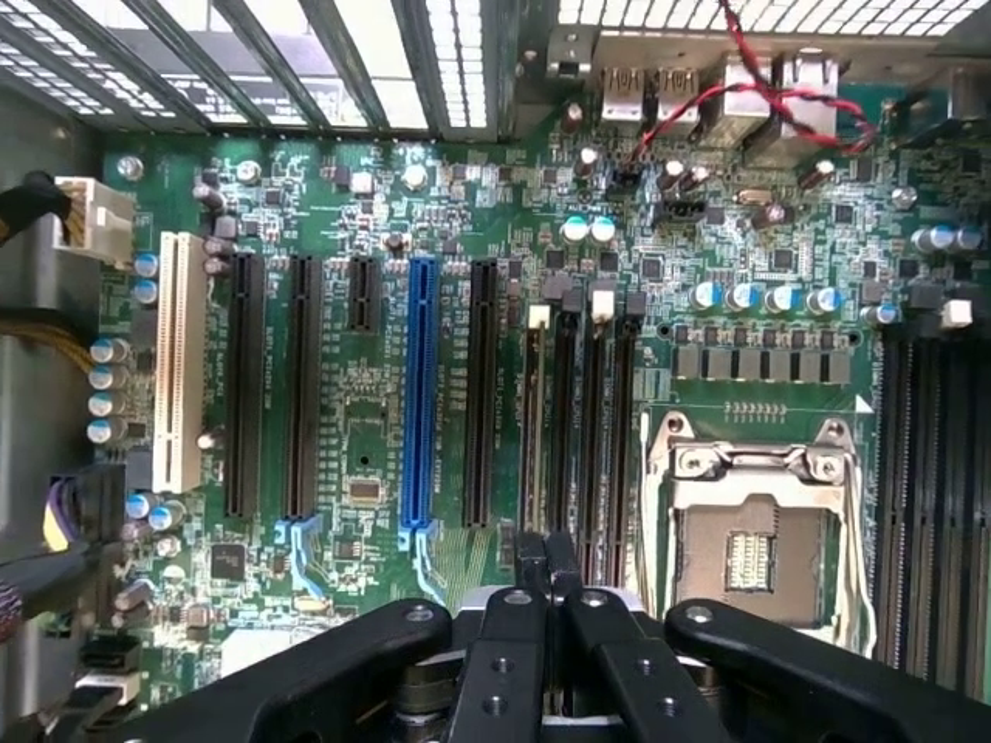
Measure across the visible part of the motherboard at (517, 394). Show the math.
Physical span ≈ 27.1 cm
Endpoints: (94, 423), (884, 369)
Span in pixels = √((884 − 94)² + (423 − 369)²) = 792 px
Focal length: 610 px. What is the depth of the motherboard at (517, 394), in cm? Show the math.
Distance from the camera = focal length × physical span ÷ span in pixels = 610 × 27.1 ÷ 792 = 20.9 cm
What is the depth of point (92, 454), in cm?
21.5
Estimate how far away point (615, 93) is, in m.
0.195
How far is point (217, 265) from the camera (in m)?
0.200
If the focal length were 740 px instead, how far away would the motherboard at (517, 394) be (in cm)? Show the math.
Distance from the camera = focal length × physical span ÷ span in pixels = 740 × 27.1 ÷ 792 = 25.3 cm
